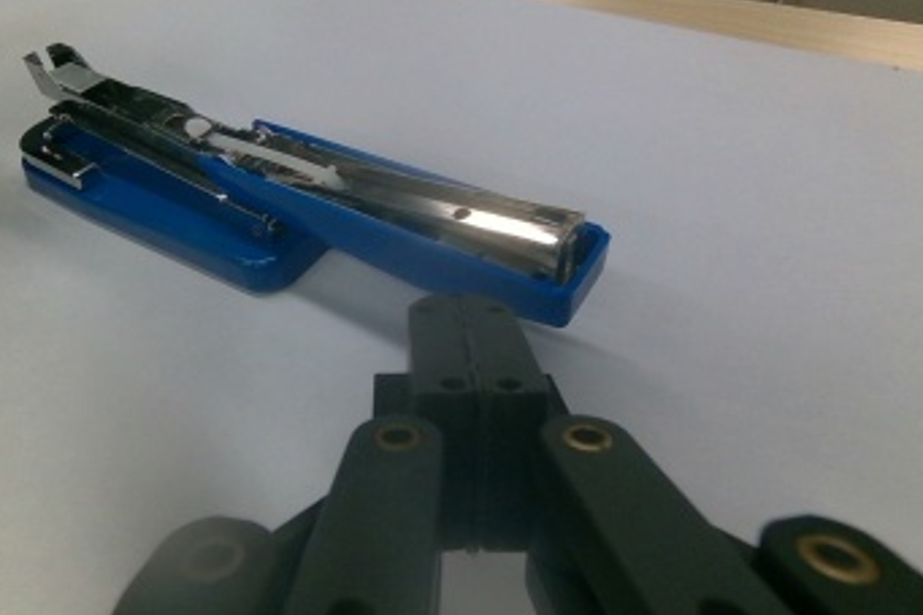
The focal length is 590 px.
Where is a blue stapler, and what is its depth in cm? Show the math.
Position in the image: (242, 199)
Edge pixels: (273, 287), (321, 140)
Size in the image = √((321 − 273)² + (287 − 140)²) = 155 px
Physical size ≈ 4.4 cm
Distance from the camera = focal length × physical size ÷ size in the image = 590 × 4.4 ÷ 155 = 16.7 cm
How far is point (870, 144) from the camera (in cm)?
19.9
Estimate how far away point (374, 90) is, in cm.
25.2
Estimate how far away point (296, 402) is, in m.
0.15
